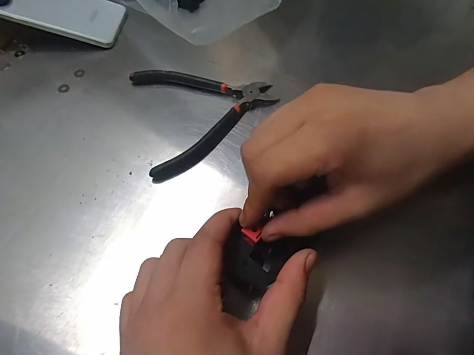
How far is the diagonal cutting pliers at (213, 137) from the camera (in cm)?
28.8
